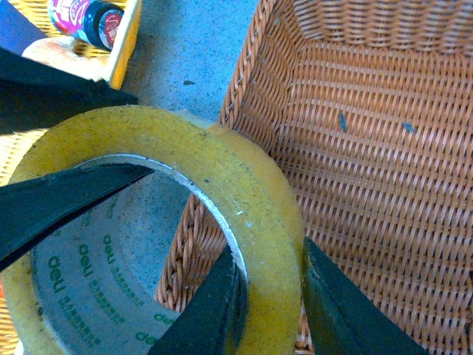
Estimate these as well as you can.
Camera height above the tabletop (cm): 26
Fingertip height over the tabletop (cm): 16
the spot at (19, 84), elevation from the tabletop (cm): 20
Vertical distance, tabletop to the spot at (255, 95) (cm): 4
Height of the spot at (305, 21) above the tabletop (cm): 3
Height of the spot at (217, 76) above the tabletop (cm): 0
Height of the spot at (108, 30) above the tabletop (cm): 4
